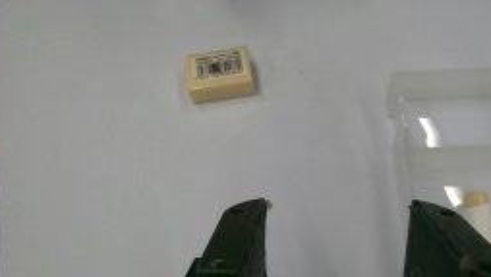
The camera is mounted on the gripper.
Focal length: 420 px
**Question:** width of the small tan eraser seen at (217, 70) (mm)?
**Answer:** 31mm

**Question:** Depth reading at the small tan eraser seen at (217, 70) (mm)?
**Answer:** 208mm

